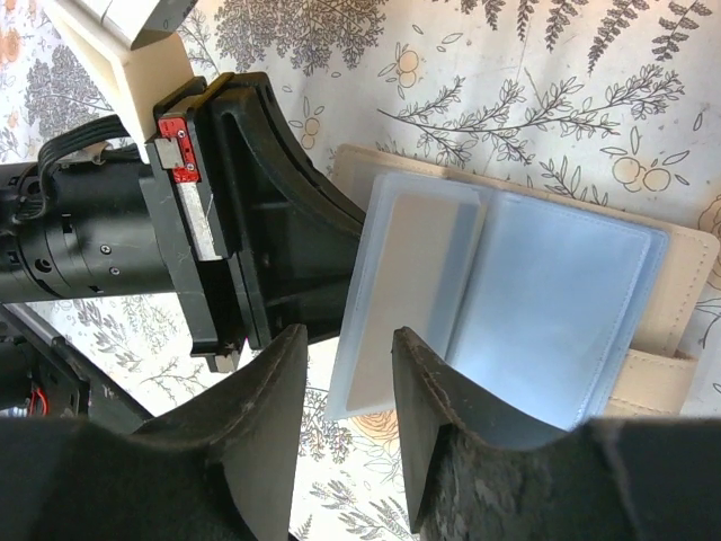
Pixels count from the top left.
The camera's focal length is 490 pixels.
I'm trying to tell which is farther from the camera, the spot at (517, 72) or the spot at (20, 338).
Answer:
the spot at (20, 338)
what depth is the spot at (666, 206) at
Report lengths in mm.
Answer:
approximately 172 millimeters
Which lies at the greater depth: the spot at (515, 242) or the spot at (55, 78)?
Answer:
the spot at (55, 78)
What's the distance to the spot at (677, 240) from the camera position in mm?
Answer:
approximately 167 millimeters
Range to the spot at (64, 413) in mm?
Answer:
approximately 412 millimeters
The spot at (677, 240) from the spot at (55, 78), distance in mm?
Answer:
approximately 455 millimeters
